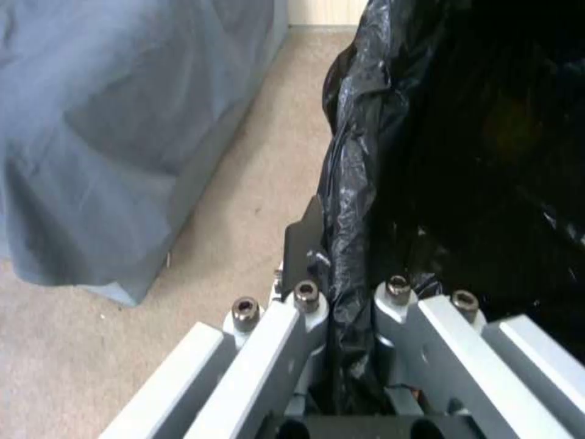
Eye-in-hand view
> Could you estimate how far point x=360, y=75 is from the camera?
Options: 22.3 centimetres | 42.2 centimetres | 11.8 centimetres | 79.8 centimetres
11.8 centimetres
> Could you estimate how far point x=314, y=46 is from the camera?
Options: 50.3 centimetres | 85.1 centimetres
85.1 centimetres
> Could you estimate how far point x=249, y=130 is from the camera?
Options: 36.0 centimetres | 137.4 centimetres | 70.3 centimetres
70.3 centimetres
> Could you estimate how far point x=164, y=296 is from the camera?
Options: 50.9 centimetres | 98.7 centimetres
50.9 centimetres
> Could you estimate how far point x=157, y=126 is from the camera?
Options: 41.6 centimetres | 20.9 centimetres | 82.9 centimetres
41.6 centimetres
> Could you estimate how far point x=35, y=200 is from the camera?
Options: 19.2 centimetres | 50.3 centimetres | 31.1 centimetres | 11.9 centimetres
31.1 centimetres
